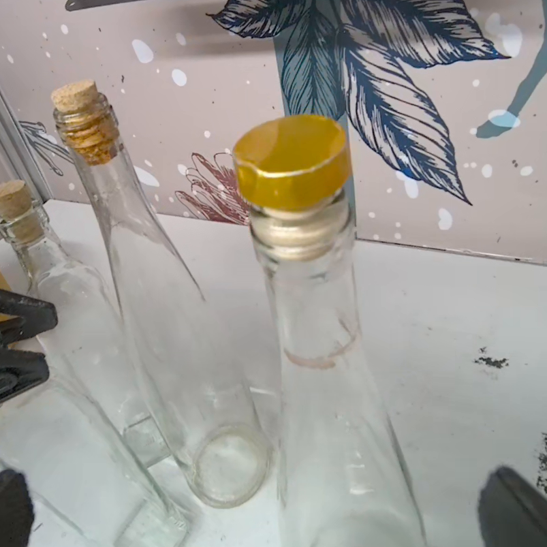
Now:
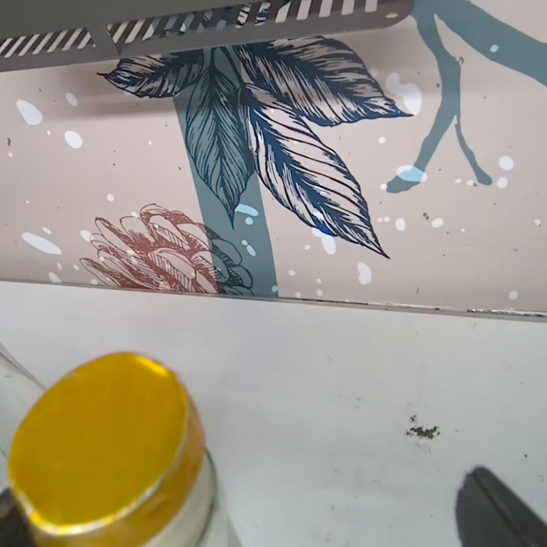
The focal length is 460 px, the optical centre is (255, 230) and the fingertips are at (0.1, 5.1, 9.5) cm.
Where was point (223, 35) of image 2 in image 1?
out of view
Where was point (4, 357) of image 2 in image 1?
[151, 217]
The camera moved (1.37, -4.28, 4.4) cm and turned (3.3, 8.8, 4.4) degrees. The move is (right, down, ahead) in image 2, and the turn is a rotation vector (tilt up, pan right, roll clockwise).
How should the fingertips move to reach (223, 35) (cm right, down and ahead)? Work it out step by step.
In image 1: out of view, so can't triangulate
Estimated depth ≈ 30.2 cm
Right of the camera ≈ -2.1 cm
Down from the camera ≈ -11.9 cm
From the fingertips = (right, down, depth) − fingertips = (-2.1, -11.9, 30.2) − (0.1, 5.1, 9.5) = (-2.2, -17.0, 20.7) cm
If I closed now, would that point be between the fingertips? no
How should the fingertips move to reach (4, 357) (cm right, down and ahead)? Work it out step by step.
In image 1: (151, 217)
Lens distortion: small
Corrected for the turn = (151, 217) rotated by (-3.3, -8.8, -4.4) degrees = (74, 255)
Shift in y = 255 − 357 = -102 px
Pixels from centre = 255 − 230 = 25 px
Depth = (focal length × move down − pixels from centre × move ahead) ÷ shift = (460 × (-4.28) − 25 × 4.4) ÷ (-102) = (-1968.8 − 110) ÷ (-102) = -2078.8 ÷ (-102) = 20.4 cm
Right of the camera ≈ -11.2 cm
Down from the camera ≈ 5.3 cm
From the fingertips = (right, down, depth) − fingertips = (-11.2, 5.3, 20.4) − (0.1, 5.1, 9.5) = (-11.3, 0.2, 10.9) cm
If I closed now, would that point be between the fingertips? no
